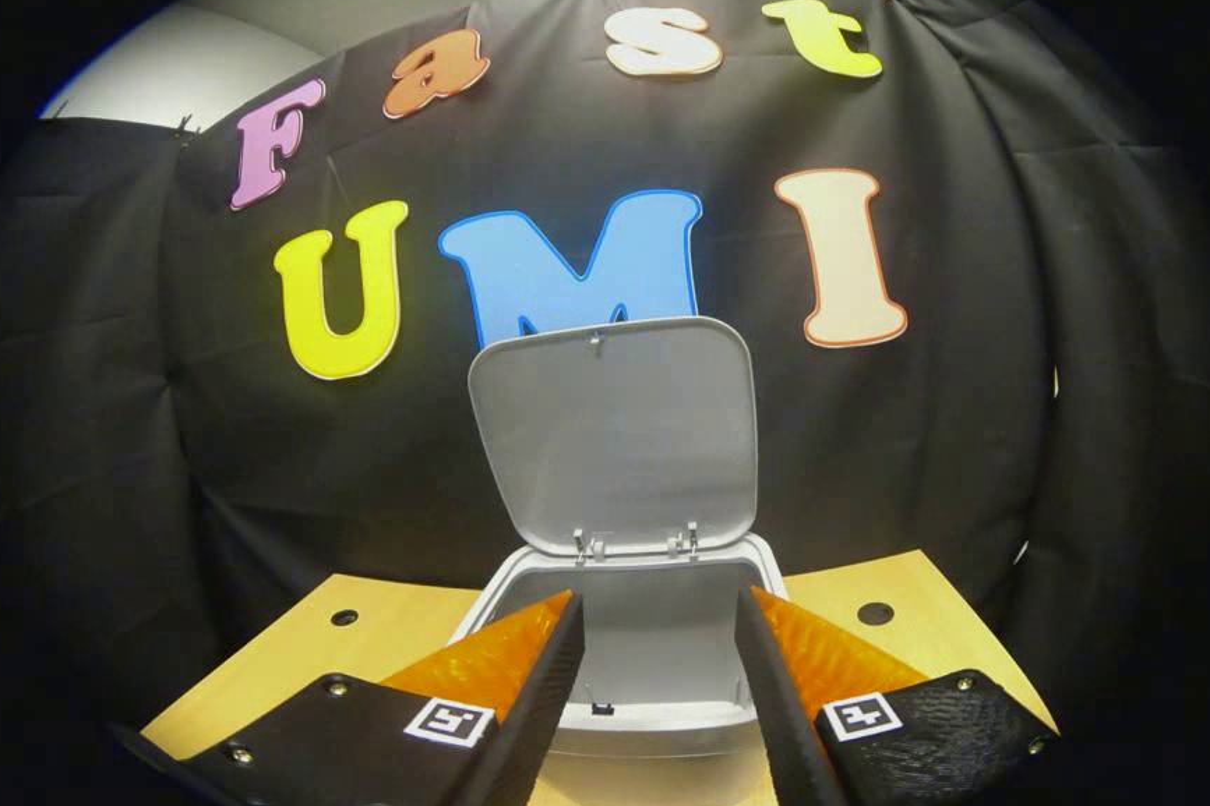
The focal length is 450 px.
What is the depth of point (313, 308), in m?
0.524
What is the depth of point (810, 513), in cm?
62.3
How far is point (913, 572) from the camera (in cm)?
60.2
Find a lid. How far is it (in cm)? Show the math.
Location: (611, 402)
Opposite edges: (486, 452), (754, 427)
Span in the image = √((754 − 486)² + (452 − 427)²) = 269 px
Actual span ≈ 18.3 cm
Depth = focal length × actual span ÷ span in the image = 450 × 18.3 ÷ 269 = 30.6 cm
